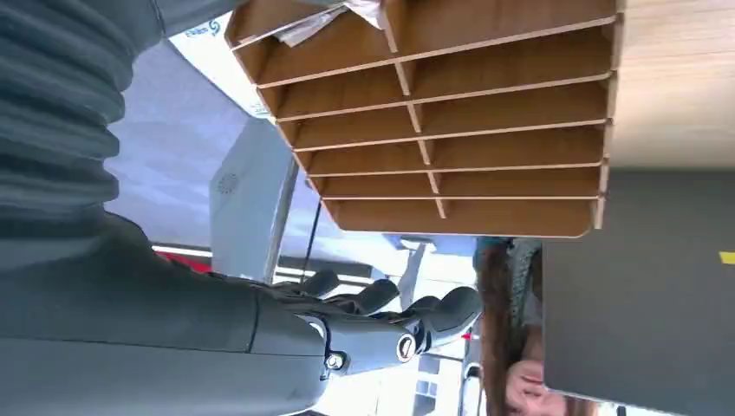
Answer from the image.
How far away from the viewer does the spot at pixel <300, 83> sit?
26.6 centimeters.
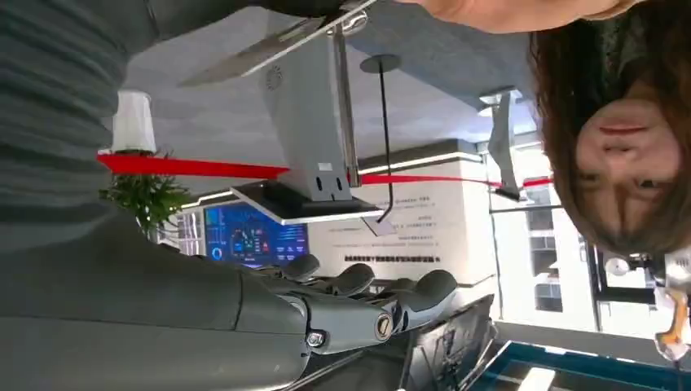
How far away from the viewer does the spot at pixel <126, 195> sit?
251.3 centimeters.
